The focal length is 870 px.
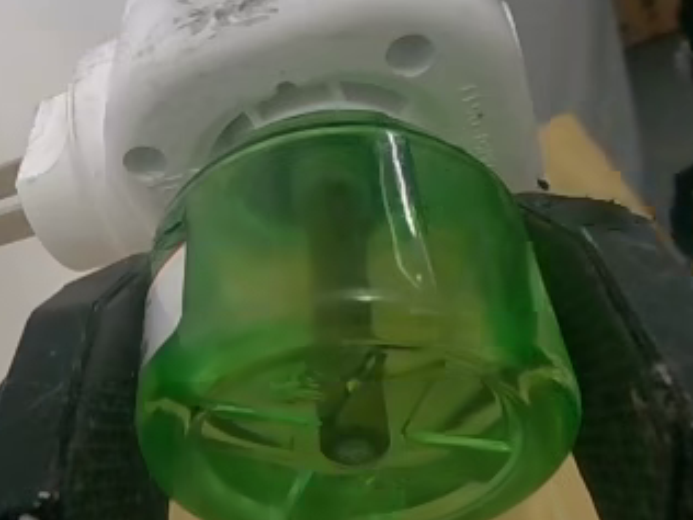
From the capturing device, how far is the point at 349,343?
7.2 centimetres

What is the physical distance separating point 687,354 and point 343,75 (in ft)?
0.16

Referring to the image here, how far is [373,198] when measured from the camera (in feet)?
0.26

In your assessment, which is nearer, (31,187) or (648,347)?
(648,347)

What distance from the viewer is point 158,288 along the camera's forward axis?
82mm

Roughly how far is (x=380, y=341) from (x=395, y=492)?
22 millimetres

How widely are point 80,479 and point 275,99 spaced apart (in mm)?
50

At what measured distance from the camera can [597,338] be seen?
3.05 inches

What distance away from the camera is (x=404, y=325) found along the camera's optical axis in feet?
0.23

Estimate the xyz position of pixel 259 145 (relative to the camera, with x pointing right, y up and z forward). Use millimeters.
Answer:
(-9, 12, 88)

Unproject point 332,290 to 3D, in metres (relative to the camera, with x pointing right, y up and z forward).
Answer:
(-0.001, -0.003, 0.073)

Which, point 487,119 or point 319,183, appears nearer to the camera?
point 319,183

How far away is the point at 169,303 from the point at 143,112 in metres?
0.03

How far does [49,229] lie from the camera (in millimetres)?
121

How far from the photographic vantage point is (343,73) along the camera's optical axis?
9.9 centimetres

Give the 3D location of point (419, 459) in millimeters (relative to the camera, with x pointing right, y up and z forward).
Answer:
(7, -19, 83)

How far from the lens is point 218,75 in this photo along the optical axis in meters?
0.10

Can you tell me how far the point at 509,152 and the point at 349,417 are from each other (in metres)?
0.05

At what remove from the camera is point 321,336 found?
2.81 inches

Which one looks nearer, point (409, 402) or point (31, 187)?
point (409, 402)
